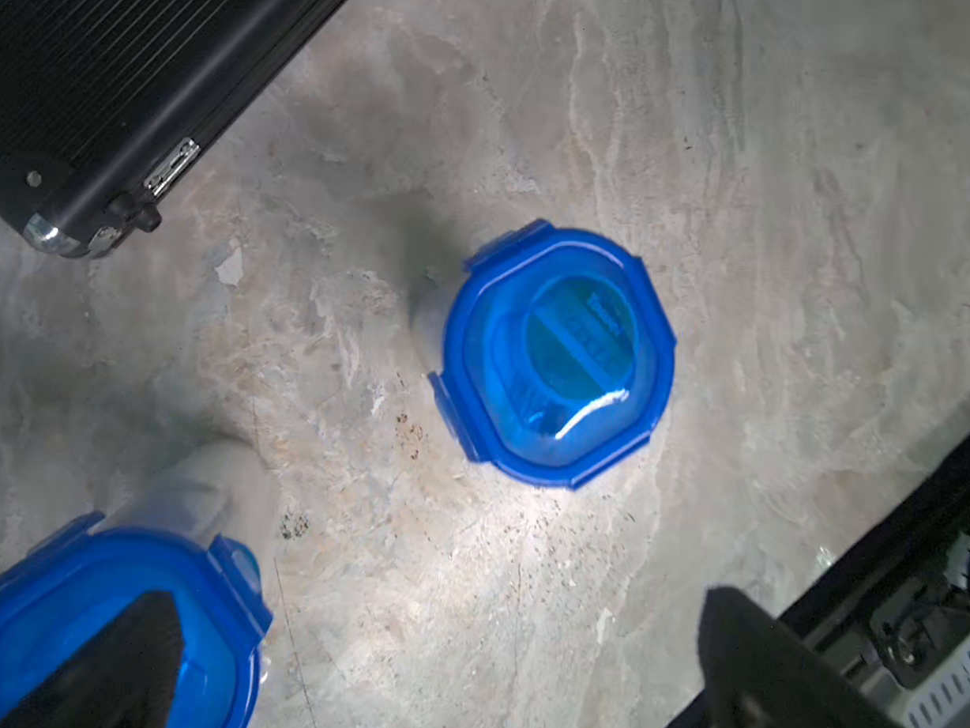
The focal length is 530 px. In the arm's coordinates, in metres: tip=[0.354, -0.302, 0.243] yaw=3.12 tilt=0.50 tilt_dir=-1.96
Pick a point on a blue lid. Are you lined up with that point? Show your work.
Blue lid: at (555, 380)
Where the gripper would land: (364, 397)
Offset right in the image ~ 0.059 m
Offset up in the image ~ 0.026 m
Image right, in the arm's axes = (cos(yaw), sin(yaw)) = (cos(3.12), sin(3.12)) = (-1.000, 0.022)
Image up, in the arm's axes = (-sin(yaw), cos(yaw)) = (-0.022, -1.000)
Move = offset right * image right + offset up * image up = 0.059 * (-1.000, 0.022) + 0.026 * (-0.022, -1.000) = (-0.060, -0.025) m
Target = tip + move = (0.354, -0.302) + (-0.060, -0.025) = (0.294, -0.327) m
Distance to move = sqrt((-0.060)**2 + (-0.025)**2) = 0.065 m
Lined up (within 0.02 m)? 0.065 >= 0.02, so no
